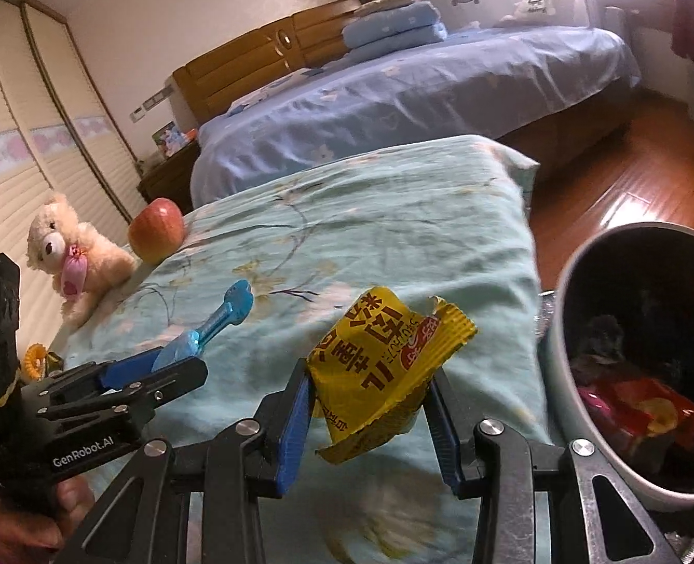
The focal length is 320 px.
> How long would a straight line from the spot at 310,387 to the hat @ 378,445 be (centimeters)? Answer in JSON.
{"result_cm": null}
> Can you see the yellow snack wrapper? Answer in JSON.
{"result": true}
